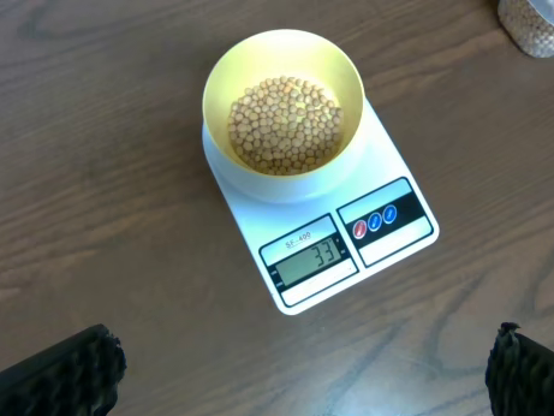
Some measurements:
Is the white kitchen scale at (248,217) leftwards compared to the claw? Yes.
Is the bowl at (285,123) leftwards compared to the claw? Yes.
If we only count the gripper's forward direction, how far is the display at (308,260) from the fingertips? 20.3 cm.
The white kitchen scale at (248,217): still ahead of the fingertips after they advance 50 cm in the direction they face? No.
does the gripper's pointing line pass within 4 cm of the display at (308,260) No.
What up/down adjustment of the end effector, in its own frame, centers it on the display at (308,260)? Down 10.2 cm.
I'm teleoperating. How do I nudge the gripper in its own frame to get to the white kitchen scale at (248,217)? Left 5.0 cm, down 7.1 cm, forward 22.1 cm.
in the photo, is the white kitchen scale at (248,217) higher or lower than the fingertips Higher.
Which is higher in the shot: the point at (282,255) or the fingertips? The point at (282,255).
